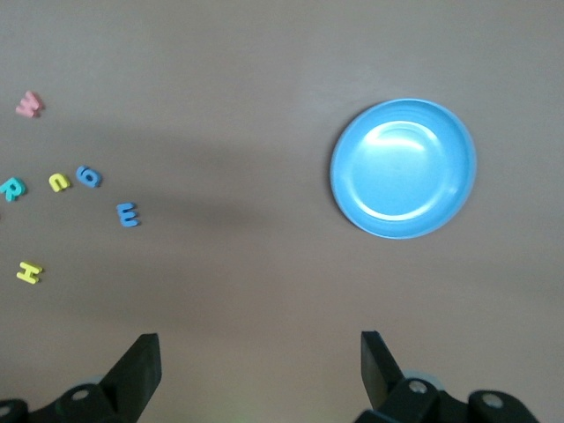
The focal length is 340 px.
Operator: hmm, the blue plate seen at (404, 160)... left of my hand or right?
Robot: right
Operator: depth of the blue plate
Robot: about 0.490 m
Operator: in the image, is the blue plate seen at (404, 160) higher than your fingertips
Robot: yes
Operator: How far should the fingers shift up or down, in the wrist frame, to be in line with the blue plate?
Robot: 0.096 m up
